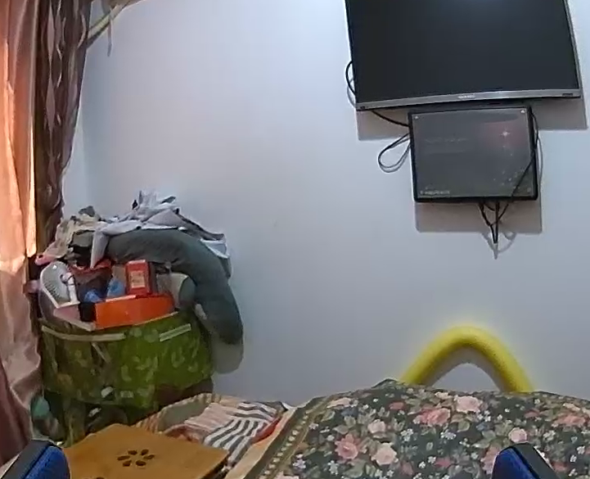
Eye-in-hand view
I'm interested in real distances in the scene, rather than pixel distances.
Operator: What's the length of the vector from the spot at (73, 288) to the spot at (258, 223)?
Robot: My estimate is 79cm.
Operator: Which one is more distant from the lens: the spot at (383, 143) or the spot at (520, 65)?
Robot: I think the spot at (383, 143).
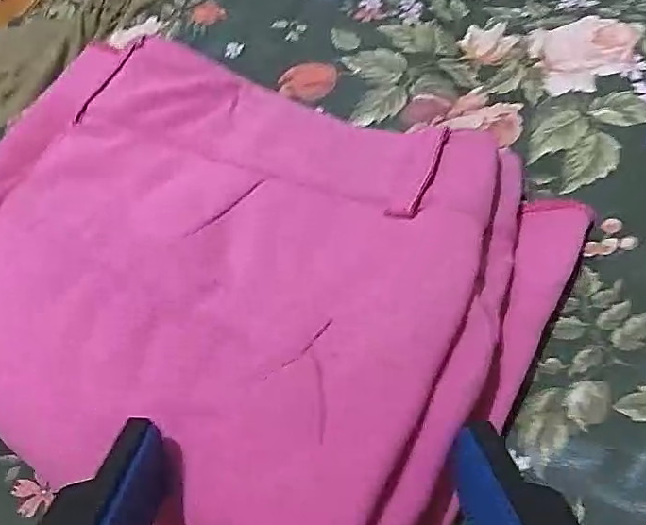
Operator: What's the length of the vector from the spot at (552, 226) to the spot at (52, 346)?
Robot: My estimate is 15cm.
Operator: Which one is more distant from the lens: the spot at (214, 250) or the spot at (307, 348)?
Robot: I think the spot at (214, 250).
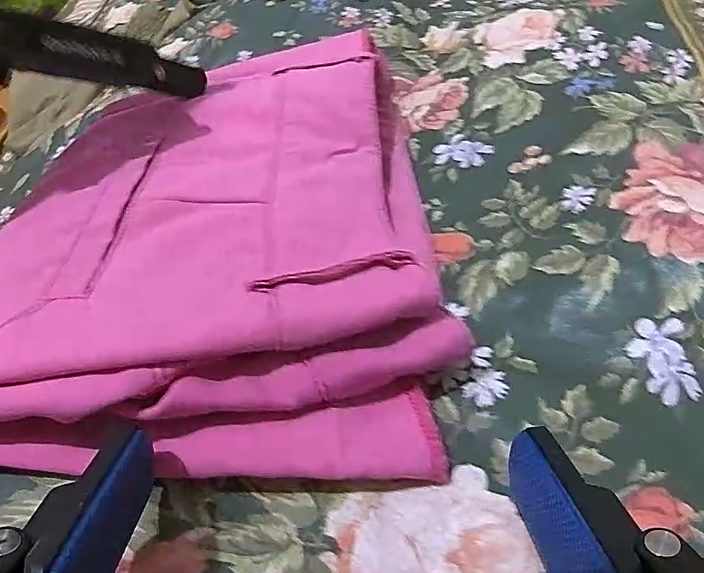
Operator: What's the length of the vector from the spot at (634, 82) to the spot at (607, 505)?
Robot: My estimate is 20cm.
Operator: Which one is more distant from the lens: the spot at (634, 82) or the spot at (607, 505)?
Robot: I think the spot at (634, 82).
